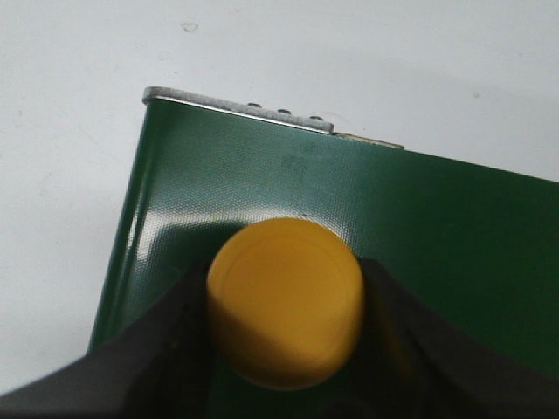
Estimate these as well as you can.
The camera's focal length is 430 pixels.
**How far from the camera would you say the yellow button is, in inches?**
4.1

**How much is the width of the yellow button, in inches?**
1.5

